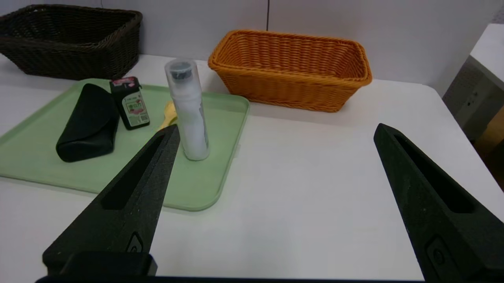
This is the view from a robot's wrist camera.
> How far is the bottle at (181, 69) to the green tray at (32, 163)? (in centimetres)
About 29.4 centimetres.
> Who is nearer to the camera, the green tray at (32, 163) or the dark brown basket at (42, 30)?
That would be the green tray.
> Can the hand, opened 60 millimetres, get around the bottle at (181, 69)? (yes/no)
Yes
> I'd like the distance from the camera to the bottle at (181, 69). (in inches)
I'd say 11.6 inches.
